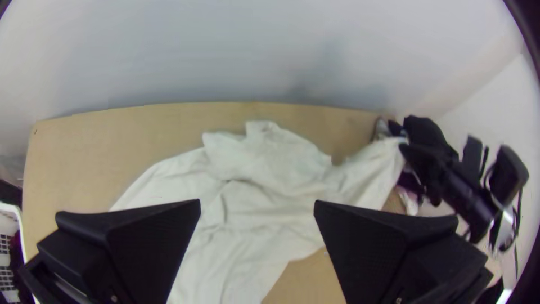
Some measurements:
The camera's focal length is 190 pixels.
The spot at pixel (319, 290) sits 13 inches from the camera.
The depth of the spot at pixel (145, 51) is 10 inches.
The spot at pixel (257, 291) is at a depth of 11 inches.
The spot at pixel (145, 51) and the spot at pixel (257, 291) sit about 18 inches from each other.
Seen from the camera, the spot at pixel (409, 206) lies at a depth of 17 inches.
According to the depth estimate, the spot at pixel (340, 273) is 3 inches from the camera.
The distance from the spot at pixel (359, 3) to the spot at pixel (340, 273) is 16 inches.
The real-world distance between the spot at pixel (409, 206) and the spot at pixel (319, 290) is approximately 15 inches.
